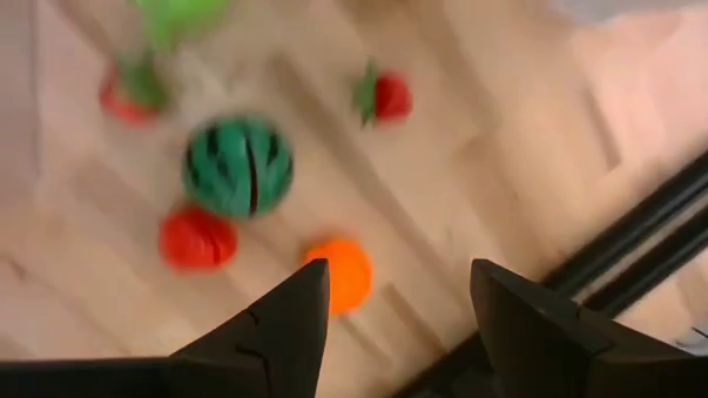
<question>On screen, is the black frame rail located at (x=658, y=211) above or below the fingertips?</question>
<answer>In the picture, the black frame rail located at (x=658, y=211) is above the fingertips.</answer>
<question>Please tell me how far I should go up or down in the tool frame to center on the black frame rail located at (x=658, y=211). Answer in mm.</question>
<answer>The up/down offset of the black frame rail located at (x=658, y=211) from the tool axis, in the gripper's frame, is 67 millimetres down.</answer>
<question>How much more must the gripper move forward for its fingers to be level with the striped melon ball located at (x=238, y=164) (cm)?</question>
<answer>10.0 centimetres in the pointing direction.</answer>
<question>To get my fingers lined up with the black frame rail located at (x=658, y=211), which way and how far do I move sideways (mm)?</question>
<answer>Estimate: 243 millimetres right.</answer>
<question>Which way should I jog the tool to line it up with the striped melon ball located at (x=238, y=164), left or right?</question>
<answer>I'm going with left.</answer>
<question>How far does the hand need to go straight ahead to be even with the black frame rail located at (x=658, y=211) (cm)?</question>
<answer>The black frame rail located at (x=658, y=211) is 22.0 centimetres ahead.</answer>
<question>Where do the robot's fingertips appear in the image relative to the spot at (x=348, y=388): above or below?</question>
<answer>In the image, the robot's fingertips are above the spot at (x=348, y=388).</answer>
